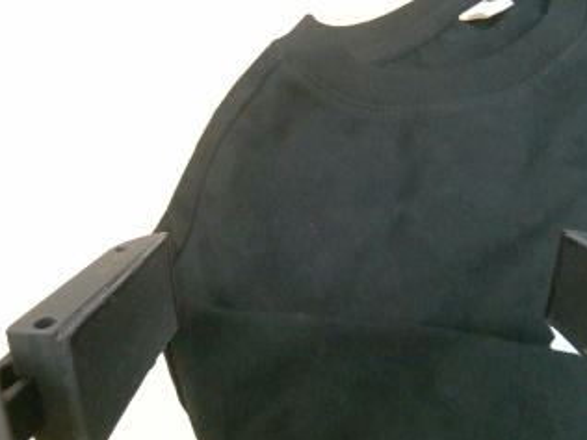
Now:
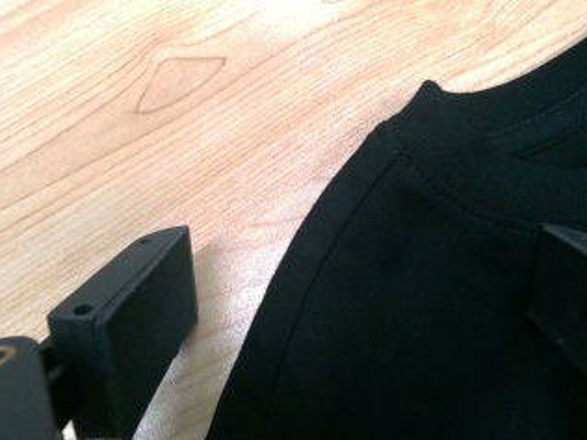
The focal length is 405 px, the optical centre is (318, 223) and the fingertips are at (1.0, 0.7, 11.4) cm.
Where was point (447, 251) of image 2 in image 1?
[320, 125]
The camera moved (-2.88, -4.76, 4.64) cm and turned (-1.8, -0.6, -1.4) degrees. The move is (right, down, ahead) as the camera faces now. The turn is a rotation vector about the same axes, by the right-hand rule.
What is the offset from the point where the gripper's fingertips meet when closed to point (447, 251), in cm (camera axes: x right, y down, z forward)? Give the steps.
In image 1: (320, 125)
Lens distortion: small
Without the rotation = (320, 125) rotated by (1.8, 0.6, 1.4) degrees = (327, 112)
Shift in y = 112 - 251 = -139 px
Pixels from centre = 112 - 223 = -111 px
Depth = (focal length · move down - pixels from centre · move ahead) / shift = (405 · (-4.76) - (-111) · 4.64) / (-139) = (-1927.8 - (-515.04)) / (-139) = -1412.76 / (-139) = 10.2 cm
Right of the camera = (x - centre x) · depth / focal length = (447 - 318) · 10.2 / 405 = 3.2 cm
Down from the camera = (y - centre y) · depth / focal length = (251 - 223) · 10.2 / 405 = 0.7 cm
From the fingertips = (right, down, depth) - fingertips = (3.2, 0.7, 10.2) - (1.0, 0.7, 11.4) = (2.2, 0.0, -1.2) cm
Between the fingers? maybe
